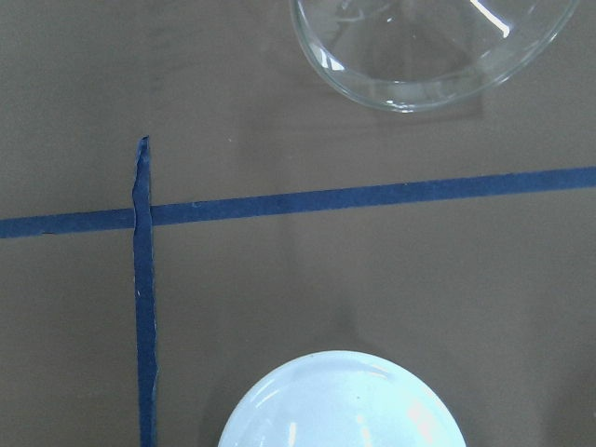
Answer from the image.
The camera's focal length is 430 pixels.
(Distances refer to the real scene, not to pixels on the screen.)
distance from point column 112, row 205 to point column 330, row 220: 10.8 centimetres.
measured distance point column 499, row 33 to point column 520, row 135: 5.3 centimetres.
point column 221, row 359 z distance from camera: 20.3 centimetres.
